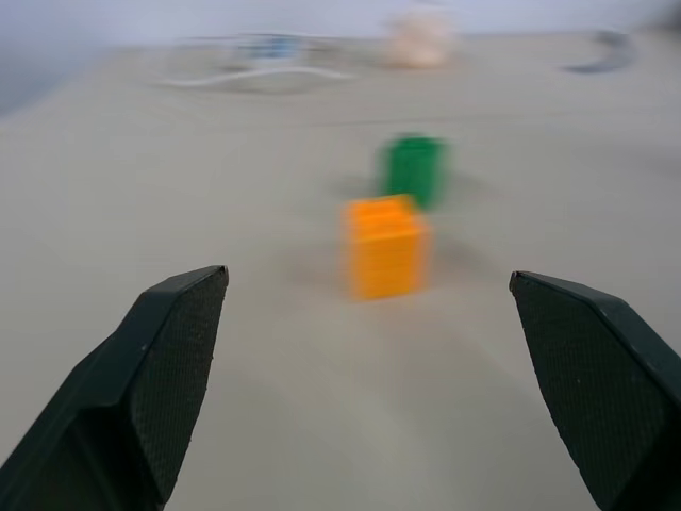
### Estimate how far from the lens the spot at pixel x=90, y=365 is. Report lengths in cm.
Around 6.0 cm.

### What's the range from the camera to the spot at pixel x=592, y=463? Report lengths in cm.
6.9 cm or so.

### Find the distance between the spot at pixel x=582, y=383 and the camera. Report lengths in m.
The spot at pixel x=582, y=383 sits about 0.073 m away.

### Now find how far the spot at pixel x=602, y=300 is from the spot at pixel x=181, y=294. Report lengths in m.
Approximately 0.076 m.

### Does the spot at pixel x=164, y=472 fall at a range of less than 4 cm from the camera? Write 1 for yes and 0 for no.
0

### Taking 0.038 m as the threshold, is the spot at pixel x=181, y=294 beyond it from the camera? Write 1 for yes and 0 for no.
1

